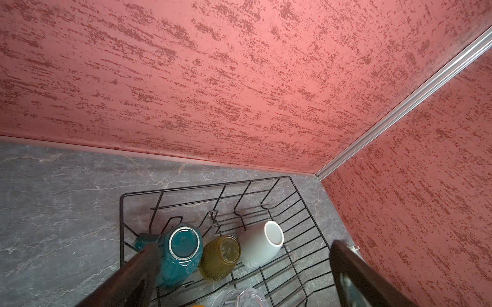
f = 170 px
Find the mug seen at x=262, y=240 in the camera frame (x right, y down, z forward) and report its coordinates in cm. [3.8, 17.5, 36.6]
